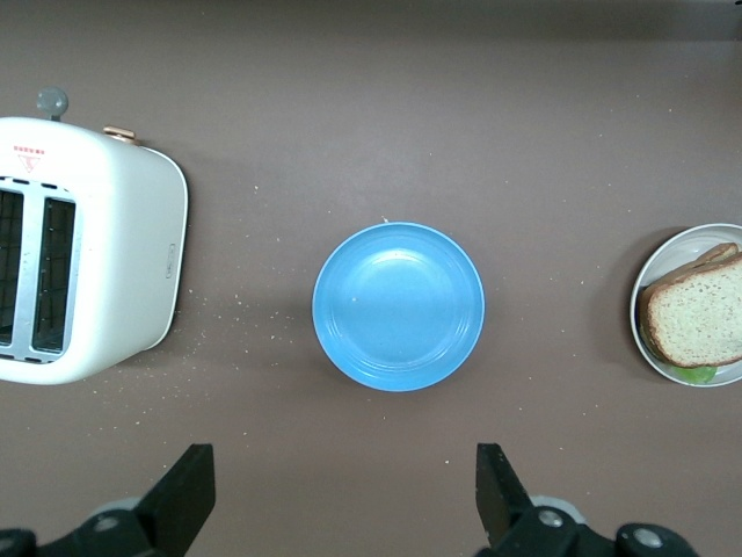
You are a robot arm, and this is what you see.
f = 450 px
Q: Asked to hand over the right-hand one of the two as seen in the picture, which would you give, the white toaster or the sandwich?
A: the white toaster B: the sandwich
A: B
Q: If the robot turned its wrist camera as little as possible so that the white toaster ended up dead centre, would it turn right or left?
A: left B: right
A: A
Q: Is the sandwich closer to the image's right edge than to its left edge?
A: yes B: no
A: A
